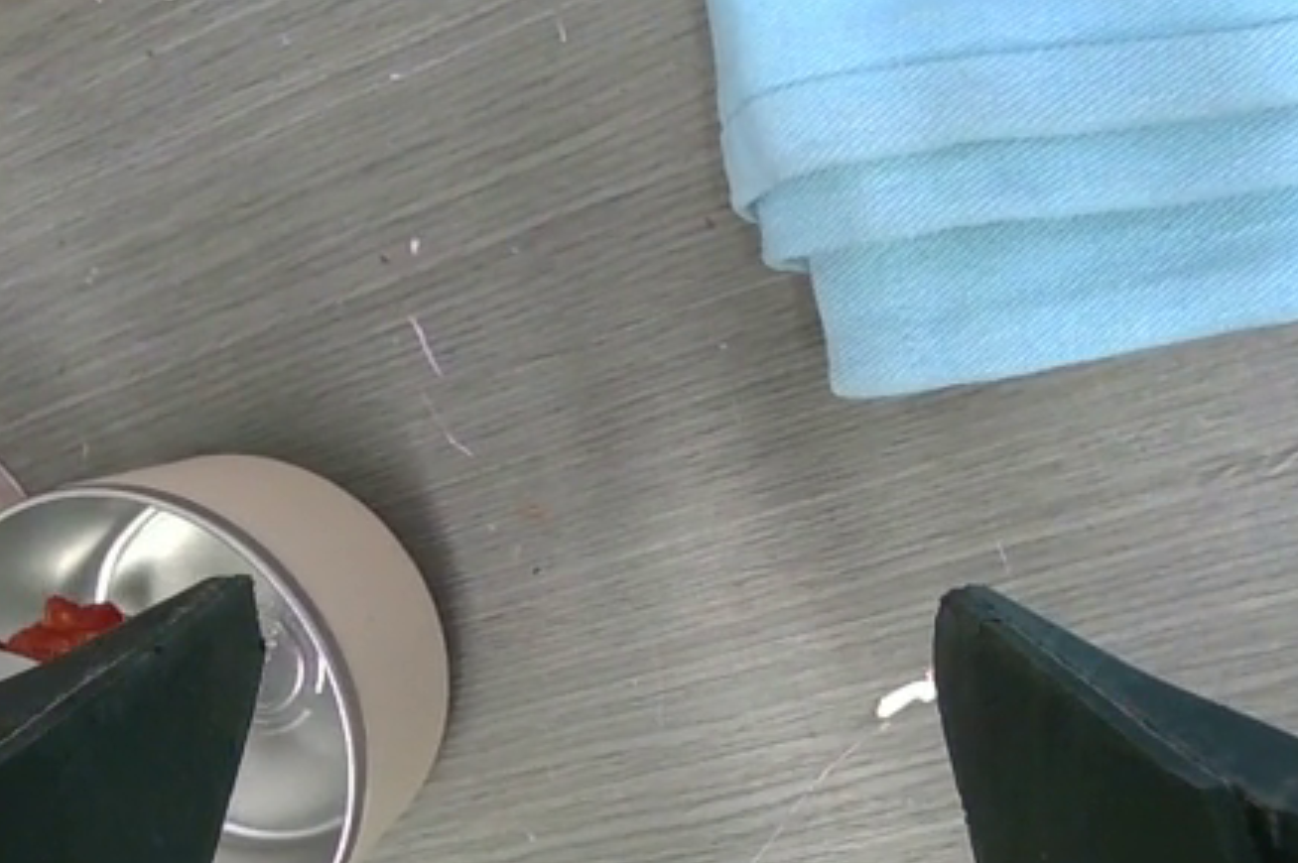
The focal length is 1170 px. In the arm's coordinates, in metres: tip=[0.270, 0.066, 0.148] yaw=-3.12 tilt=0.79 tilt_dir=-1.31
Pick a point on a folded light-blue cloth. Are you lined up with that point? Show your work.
Folded light-blue cloth: pixel (1162, 10)
Where the gripper would land, going straight down: (735, 478)
Offset right in the image ≈ 0.082 m
Offset up in the image ≈ 0.092 m
Image right, in the arm's axes = (cos(yaw), sin(yaw)) = (cos(-3.12), sin(-3.12)) = (-1.000, -0.022)
Image up, in the arm's axes = (-sin(yaw), cos(yaw)) = (0.022, -1.000)
Move = offset right × image right + offset up × image up = 0.082 × (-1.000, -0.022) + 0.092 × (0.022, -1.000) = (-0.080, -0.094) m
New position = tip + move = (0.270, 0.066) + (-0.080, -0.094) = (0.190, -0.028) m
Distance to move = √((-0.080)² + (-0.094)²) = 0.123 m
Lined up (within 0.02 m)? 0.123 ≥ 0.02, so no
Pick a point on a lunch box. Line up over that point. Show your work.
Lunch box: pixel (311, 778)
Where the gripper would land, going straight down: (735, 478)
Offset right in the image ≈ -0.113 m
Offset up in the image ≈ -0.084 m
Image right, in the arm's axes = (cos(yaw), sin(yaw)) = (cos(-3.12), sin(-3.12)) = (-1.000, -0.022)
Image up, in the arm's axes = (-sin(yaw), cos(yaw)) = (0.022, -1.000)
Move = offset right × image right + offset up × image up = -0.113 × (-1.000, -0.022) + (-0.084) × (0.022, -1.000) = (0.111, 0.086) m
New position = tip + move = (0.270, 0.066) + (0.111, 0.086) = (0.381, 0.152) m
Distance to move = √(0.111² + 0.086²) = 0.140 m
Lined up already (within 0.02 m)? 0.140 ≥ 0.02, so no
